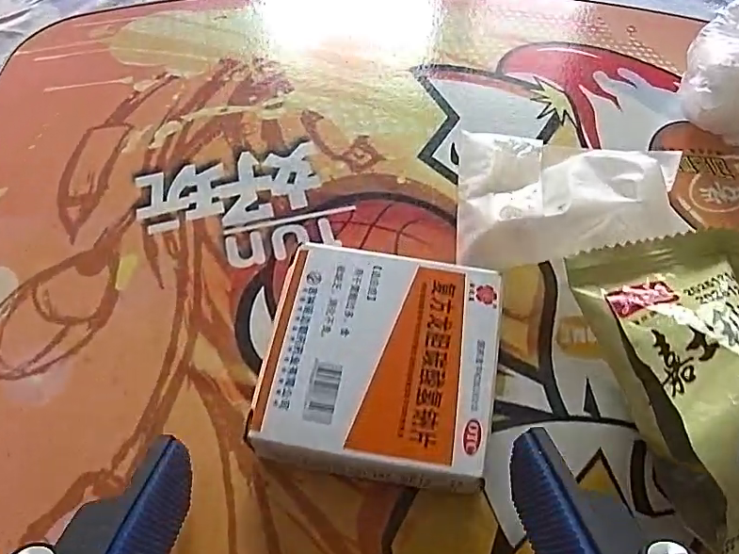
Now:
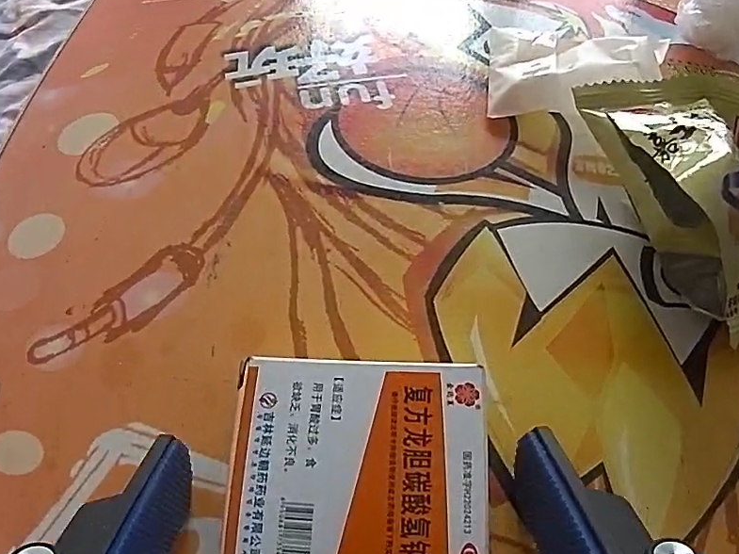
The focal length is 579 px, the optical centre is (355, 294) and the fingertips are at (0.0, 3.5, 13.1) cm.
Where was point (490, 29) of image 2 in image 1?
[460, 126]
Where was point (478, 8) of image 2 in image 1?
[444, 89]
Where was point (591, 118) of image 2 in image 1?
[588, 303]
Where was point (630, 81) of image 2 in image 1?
[636, 241]
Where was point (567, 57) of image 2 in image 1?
[555, 187]
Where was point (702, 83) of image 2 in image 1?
[722, 238]
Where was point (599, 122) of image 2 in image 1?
[597, 311]
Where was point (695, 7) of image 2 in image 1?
[703, 83]
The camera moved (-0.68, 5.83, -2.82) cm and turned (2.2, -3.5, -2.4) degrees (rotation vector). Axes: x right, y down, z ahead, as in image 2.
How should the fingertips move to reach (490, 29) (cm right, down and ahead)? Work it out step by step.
Same point in image 1: (460, 126)
Lens distortion: too large to triangulate
Depth ≈ 20.8 cm
Right of the camera ≈ 5.4 cm
Down from the camera ≈ -10.5 cm
Offset = (right, down, depth) - fingertips = (5.4, -10.5, 20.8) - (0.0, 3.5, 13.1) = (5.4, -14.0, 7.7) cm
Between the fingers? no
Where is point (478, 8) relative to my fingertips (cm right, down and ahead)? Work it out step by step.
Same point in image 1: (444, 89)
Lens distortion: too large to triangulate
Depth ≈ 21.7 cm
Right of the camera ≈ 5.2 cm
Down from the camera ≈ -11.9 cm
Offset = (right, down, depth) - fingertips = (5.2, -11.9, 21.7) - (0.0, 3.5, 13.1) = (5.2, -15.4, 8.6) cm
Between the fingers? no
